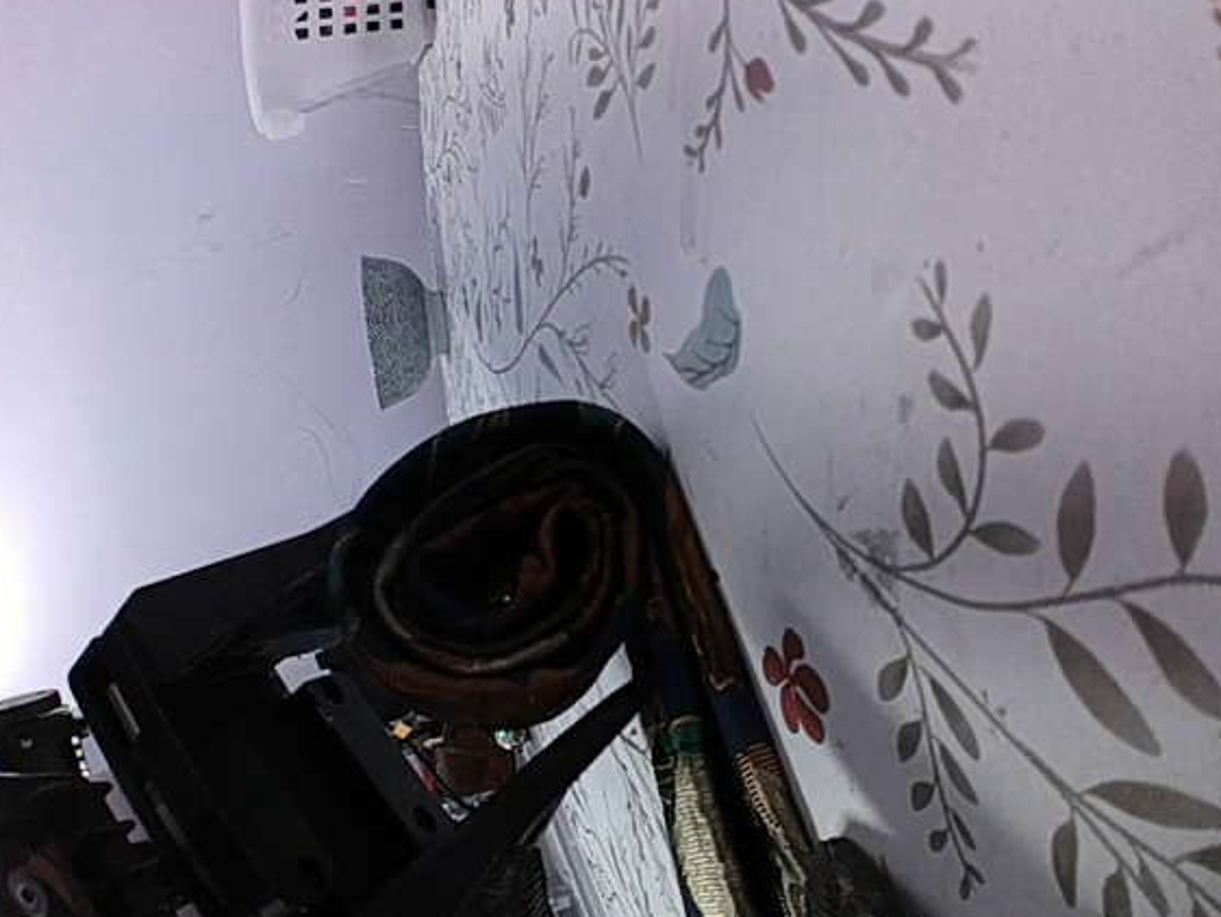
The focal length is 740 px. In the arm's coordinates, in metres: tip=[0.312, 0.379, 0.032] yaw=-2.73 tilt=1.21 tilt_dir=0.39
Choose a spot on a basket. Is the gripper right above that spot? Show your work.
Basket: pixel (322, 33)
Spot straight below the gripper: (675, 869)
Gap right in the image ≈ -0.377 m
Gap up in the image ≈ 0.187 m
Image right, in the arm's axes = (cos(yaw), sin(yaw)) = (cos(-2.73), sin(-2.73)) = (-0.916, -0.400)
Image up, in the arm's axes = (-sin(yaw), cos(yaw)) = (0.400, -0.916)
Move = gap right × image right + gap up × image up = -0.377 × (-0.916, -0.400) + 0.187 × (0.400, -0.916) = (0.420, -0.020) m
New position = tip + move = (0.312, 0.379) + (0.420, -0.020) = (0.732, 0.359) m
Distance to move = √(0.420² + (-0.020)²) = 0.420 m
Lined up (within 0.02 m)? 0.420 ≥ 0.02, so no
